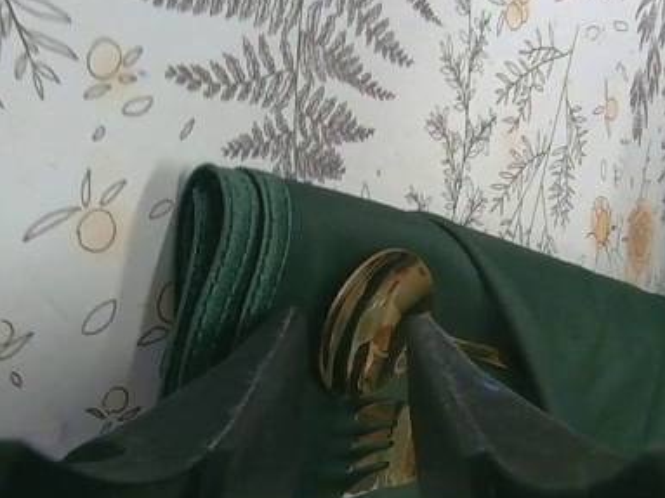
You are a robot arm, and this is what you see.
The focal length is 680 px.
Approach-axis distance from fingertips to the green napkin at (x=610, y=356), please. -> 41 millimeters ahead.
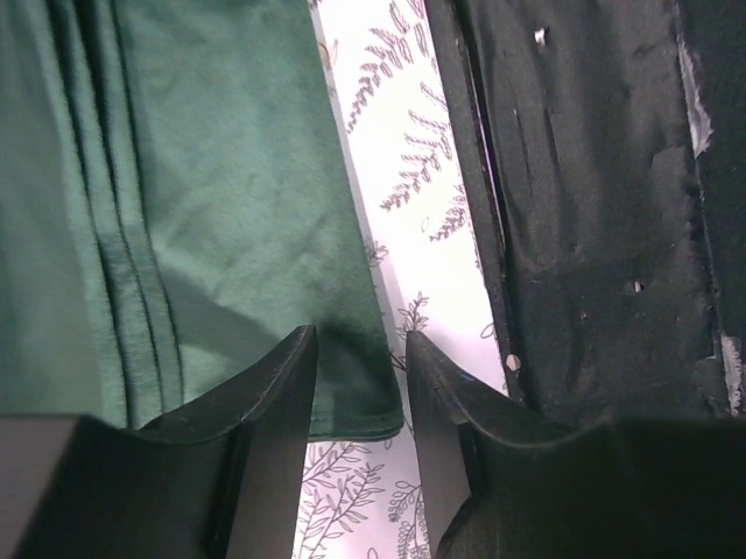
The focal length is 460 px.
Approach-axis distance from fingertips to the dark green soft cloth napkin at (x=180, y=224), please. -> 39 millimeters ahead.
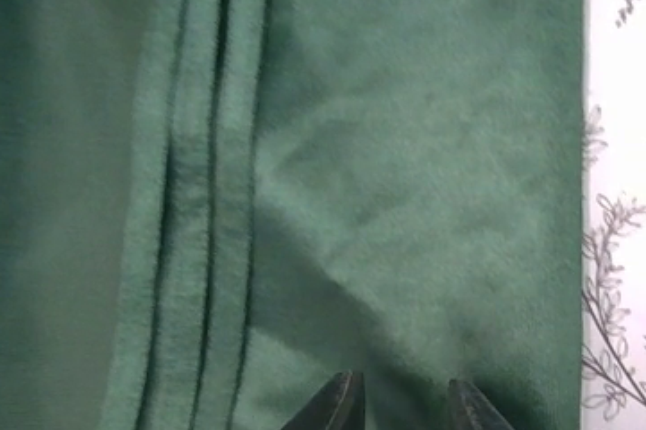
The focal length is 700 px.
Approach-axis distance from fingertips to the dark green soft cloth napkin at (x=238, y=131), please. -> 52 millimeters ahead.
